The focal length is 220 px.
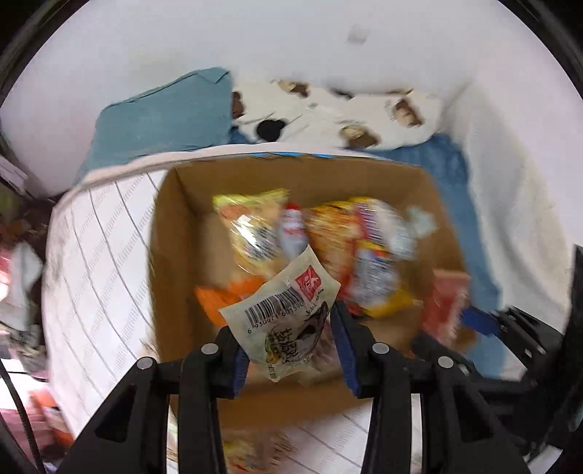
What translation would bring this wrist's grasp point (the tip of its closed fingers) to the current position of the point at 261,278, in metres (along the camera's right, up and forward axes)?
(-0.035, 0.001, 0.109)

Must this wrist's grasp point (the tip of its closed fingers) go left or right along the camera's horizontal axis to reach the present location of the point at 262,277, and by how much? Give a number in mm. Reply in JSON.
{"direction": "left", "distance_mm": 33}

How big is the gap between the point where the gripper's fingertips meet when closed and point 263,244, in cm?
12.1

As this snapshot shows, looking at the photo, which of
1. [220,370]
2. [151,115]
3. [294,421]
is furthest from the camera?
[151,115]

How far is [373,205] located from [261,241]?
16.1cm

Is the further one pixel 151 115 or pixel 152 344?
pixel 151 115

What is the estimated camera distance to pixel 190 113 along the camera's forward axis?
703mm

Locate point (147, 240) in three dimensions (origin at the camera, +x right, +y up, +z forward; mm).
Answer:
(-195, 9, 253)

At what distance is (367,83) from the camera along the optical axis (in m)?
0.82

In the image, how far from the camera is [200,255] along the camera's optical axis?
0.26 metres

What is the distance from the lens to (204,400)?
5.3cm

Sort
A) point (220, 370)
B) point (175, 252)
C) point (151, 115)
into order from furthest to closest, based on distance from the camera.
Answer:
1. point (151, 115)
2. point (175, 252)
3. point (220, 370)

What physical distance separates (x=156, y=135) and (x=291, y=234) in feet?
2.66

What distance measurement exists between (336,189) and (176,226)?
0.19 meters

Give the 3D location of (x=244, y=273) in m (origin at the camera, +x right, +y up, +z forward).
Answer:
(-0.055, -0.029, 0.247)

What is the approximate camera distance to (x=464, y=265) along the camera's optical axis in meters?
0.22

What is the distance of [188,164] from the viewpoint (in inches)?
7.37

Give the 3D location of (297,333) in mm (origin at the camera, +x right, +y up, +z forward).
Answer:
(2, -42, 104)

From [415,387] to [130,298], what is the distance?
1.007 feet

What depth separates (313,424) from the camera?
226 mm

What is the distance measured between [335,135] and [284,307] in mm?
879

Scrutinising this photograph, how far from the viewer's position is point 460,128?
857 millimetres

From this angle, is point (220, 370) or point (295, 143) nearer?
point (220, 370)

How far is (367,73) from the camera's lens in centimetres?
76.8

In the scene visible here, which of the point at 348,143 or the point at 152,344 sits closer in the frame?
the point at 152,344

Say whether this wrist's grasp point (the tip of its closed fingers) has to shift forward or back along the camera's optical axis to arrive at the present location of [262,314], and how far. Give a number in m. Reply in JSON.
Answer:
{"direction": "back", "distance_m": 0.037}

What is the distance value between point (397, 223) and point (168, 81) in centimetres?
105.3
